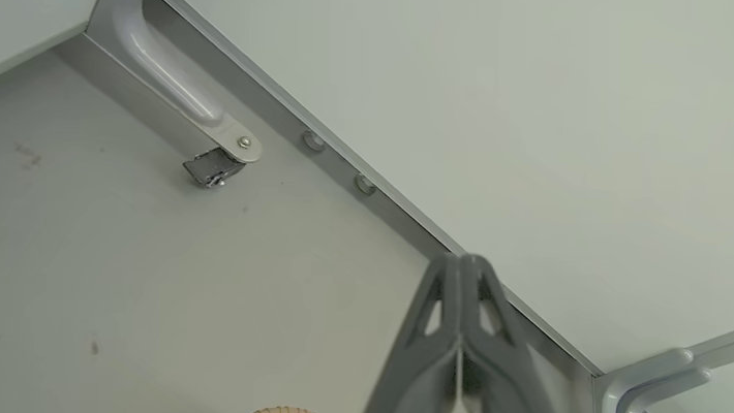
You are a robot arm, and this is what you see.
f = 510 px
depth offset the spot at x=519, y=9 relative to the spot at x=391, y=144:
-15.7 centimeters
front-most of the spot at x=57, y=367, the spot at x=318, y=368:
The spot at x=57, y=367
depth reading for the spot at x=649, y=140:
58.9 centimeters
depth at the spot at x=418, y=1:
58.1 centimeters
